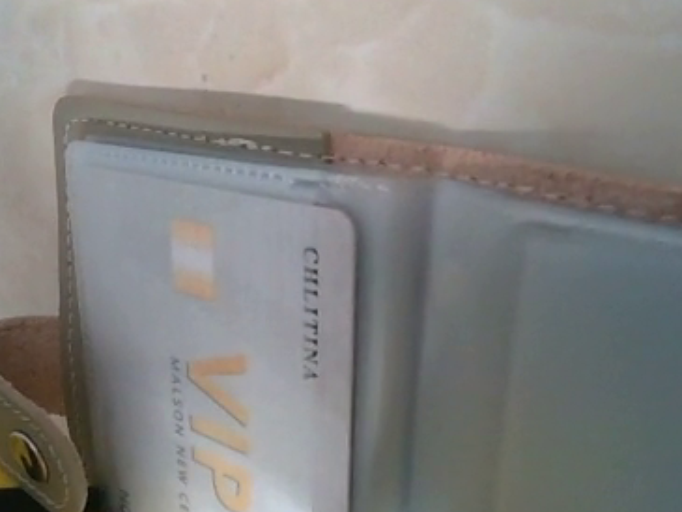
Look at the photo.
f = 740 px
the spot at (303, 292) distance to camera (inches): 3.7
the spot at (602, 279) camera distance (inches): 3.1
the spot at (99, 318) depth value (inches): 4.7
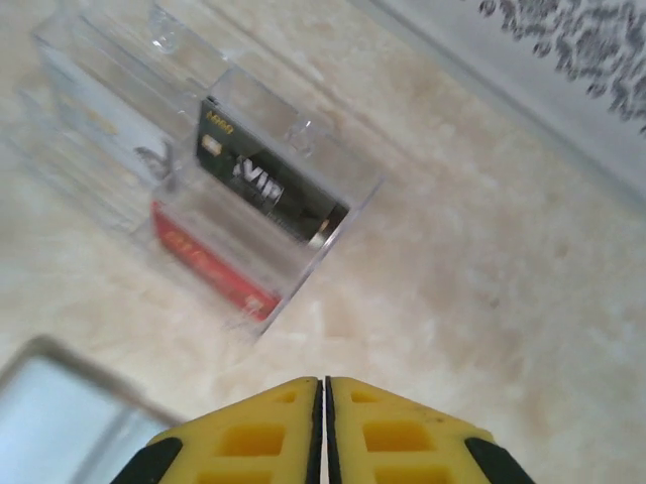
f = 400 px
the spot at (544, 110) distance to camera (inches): 14.6
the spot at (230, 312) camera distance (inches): 10.4
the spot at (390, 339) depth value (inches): 11.2
